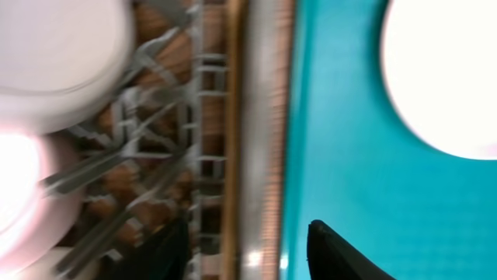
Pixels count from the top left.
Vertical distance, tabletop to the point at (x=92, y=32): 0.077 meters
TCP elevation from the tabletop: 0.129 meters
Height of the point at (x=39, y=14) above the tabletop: 0.090 meters
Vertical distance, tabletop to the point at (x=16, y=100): 0.100 meters
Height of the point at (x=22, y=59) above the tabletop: 0.097 meters
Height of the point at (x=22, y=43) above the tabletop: 0.096 meters
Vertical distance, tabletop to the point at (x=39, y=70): 0.094 meters
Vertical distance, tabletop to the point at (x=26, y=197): 0.080 meters
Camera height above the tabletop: 0.215 meters
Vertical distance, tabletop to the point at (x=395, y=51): 0.016 meters
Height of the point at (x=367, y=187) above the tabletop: 0.000 meters
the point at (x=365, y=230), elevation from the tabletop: 0.000 meters
